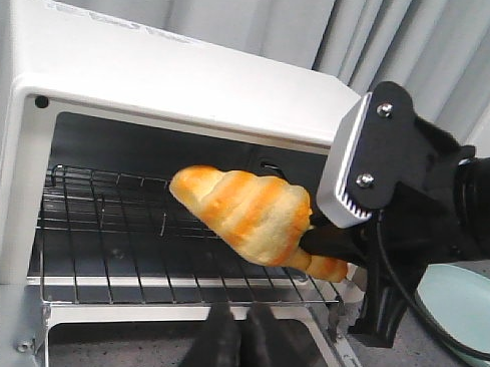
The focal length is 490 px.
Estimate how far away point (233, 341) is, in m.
0.094
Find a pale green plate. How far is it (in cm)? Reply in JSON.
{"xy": [478, 311], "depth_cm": 60.8}
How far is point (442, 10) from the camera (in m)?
0.747
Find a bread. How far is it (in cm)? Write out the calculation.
Position in the image: (258, 214)
Edges: (250, 261), (270, 176)
Apparent size = √((270 - 250)² + (261 - 176)²) = 87 px
Real size ≈ 6.6 cm
Depth = focal length · real size / apparent size = 490 · 6.6 / 87 = 37.2 cm
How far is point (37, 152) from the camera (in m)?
0.310
